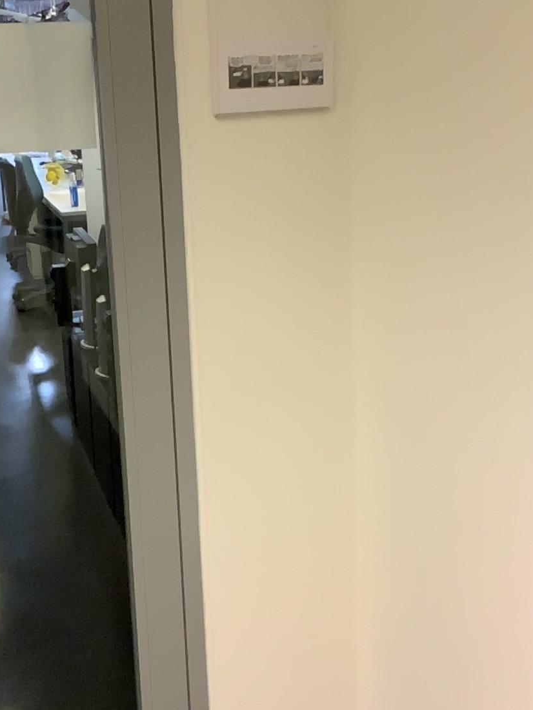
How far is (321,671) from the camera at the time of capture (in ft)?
6.83

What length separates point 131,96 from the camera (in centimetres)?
171

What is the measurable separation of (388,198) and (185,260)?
36 cm

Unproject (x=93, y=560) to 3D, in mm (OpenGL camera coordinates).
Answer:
(-571, -676, -3428)

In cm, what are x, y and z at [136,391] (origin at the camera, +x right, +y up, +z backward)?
(-23, -6, -184)

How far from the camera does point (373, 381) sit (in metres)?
1.90

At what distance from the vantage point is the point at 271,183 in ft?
5.90

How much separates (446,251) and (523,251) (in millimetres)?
207

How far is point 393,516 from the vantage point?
189cm

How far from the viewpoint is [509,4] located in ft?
4.28

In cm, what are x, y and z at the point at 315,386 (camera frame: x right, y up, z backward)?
(9, -6, -192)

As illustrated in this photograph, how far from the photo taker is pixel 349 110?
1.80m

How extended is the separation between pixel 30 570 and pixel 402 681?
1711 mm

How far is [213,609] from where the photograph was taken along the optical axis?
199 cm

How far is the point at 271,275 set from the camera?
1.84 metres
